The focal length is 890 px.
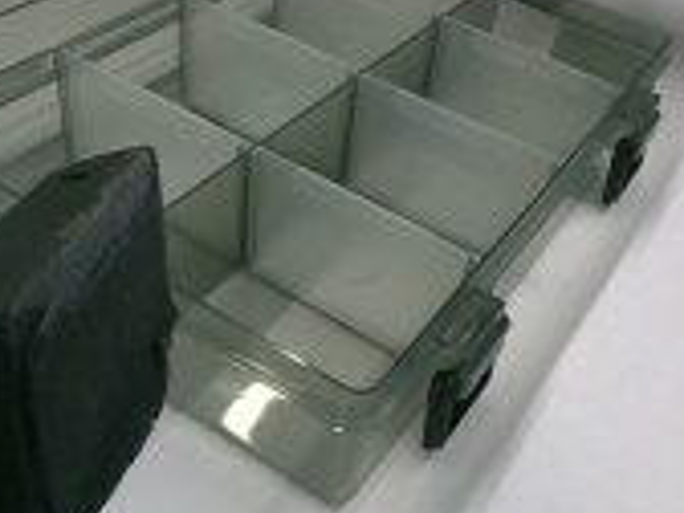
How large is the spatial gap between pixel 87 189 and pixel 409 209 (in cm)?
17.7

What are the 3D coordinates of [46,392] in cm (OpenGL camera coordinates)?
(-2.5, -1.1, -7.7)

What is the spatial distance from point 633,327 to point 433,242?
8.0 cm

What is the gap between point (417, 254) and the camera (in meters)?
0.204

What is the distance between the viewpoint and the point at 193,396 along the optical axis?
0.202 metres

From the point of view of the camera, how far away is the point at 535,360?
0.231 m

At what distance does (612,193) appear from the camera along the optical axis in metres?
0.276

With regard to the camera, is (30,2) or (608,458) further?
(30,2)

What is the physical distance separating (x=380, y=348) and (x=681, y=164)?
0.150 meters

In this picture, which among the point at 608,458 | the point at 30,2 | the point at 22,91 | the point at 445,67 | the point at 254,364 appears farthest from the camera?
the point at 445,67

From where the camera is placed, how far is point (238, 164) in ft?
0.701

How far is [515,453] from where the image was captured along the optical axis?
0.683 feet

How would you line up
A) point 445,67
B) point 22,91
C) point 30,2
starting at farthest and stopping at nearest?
point 445,67, point 30,2, point 22,91

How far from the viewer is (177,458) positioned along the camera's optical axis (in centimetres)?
19.9

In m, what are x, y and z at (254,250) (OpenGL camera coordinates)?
(-0.023, 0.002, -0.236)

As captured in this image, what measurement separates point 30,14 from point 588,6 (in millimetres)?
181

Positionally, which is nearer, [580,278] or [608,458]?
[608,458]

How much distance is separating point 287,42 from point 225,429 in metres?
0.115

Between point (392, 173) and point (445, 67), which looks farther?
point (445, 67)

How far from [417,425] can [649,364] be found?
0.070m

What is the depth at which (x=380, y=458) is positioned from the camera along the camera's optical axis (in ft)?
0.633

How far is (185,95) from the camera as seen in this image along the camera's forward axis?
0.292 m

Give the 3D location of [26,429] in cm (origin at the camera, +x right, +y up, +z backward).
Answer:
(-2.6, -1.4, -7.5)
